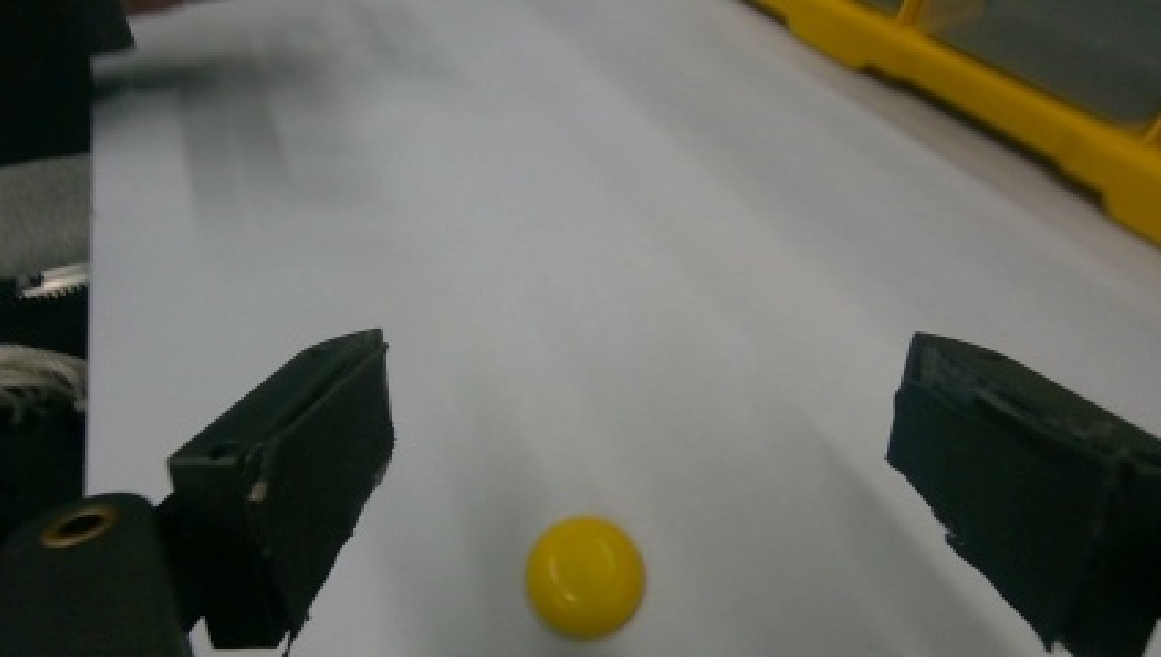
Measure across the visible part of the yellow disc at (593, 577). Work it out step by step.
True span ≈ 2.9 cm
Opposite edges: (527, 577), (644, 577)
Span in the image = 644 - 527 = 117 px
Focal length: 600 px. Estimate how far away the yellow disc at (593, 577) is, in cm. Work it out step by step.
Depth = focal length × true span / span in the image = 600 × 2.9 / 117 = 14.9 cm
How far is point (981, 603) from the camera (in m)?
0.144
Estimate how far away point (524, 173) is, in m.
0.257
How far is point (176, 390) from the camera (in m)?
0.184
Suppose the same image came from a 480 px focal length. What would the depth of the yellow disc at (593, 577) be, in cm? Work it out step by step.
Depth = focal length × true span / span in the image = 480 × 2.9 / 117 = 11.9 cm
